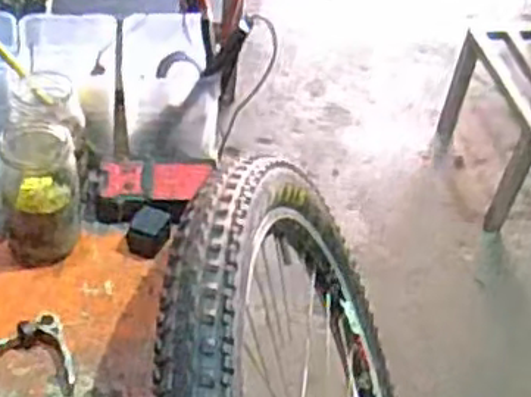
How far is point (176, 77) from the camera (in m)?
0.728
